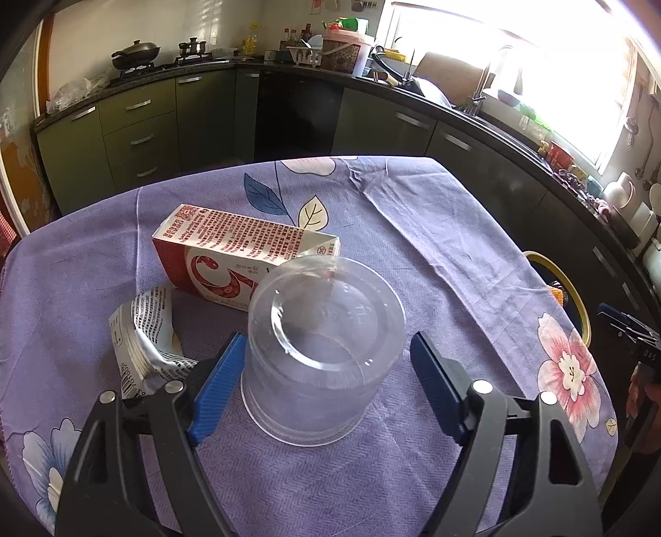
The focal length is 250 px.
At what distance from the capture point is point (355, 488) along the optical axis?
101 millimetres

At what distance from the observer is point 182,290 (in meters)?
0.16

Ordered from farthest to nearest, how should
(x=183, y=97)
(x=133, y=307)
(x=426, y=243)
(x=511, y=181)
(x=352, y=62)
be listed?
(x=183, y=97)
(x=352, y=62)
(x=511, y=181)
(x=426, y=243)
(x=133, y=307)

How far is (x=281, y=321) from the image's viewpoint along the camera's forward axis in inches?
3.14

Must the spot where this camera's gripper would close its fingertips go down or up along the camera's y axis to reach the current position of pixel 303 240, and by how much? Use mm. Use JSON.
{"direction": "up", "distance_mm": 52}

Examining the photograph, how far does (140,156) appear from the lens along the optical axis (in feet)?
3.51

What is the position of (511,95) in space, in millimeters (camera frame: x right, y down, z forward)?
(872, -837, 746)

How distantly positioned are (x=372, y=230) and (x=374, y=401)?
0.527 feet

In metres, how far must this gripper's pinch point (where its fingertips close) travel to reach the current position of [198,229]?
0.10

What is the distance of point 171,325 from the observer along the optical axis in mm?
129

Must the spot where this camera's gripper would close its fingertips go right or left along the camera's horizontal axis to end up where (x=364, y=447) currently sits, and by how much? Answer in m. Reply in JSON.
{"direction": "right", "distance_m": 0.021}

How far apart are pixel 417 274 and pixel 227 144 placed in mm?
1723

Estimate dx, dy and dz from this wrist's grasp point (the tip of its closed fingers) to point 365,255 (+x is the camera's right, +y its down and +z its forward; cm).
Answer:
(3.2, -4.8, 8.9)

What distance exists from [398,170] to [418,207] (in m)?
0.07

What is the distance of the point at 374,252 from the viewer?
0.736 ft

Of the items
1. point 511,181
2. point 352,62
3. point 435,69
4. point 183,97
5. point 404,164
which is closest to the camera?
point 404,164

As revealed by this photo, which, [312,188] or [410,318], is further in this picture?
[312,188]

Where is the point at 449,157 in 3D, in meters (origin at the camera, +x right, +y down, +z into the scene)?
(0.388, -0.364, 0.688)

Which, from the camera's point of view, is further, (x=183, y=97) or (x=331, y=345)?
(x=183, y=97)

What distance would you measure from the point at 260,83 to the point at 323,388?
4.901ft

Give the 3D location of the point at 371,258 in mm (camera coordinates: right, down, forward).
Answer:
(38, -11, 218)

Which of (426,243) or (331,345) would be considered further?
(426,243)

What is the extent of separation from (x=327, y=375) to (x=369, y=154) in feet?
3.20

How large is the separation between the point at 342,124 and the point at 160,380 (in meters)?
1.04

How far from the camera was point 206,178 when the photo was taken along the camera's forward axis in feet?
0.73

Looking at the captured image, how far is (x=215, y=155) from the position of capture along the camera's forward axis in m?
1.49

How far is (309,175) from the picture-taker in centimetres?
26.1
